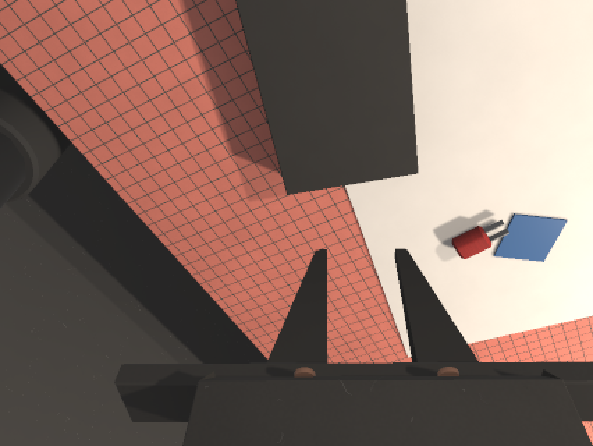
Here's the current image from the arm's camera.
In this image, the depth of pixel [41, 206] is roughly 65.2 cm.
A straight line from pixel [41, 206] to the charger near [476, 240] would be 55.9 cm long.
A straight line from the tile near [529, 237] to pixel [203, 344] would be 62.5 cm long.
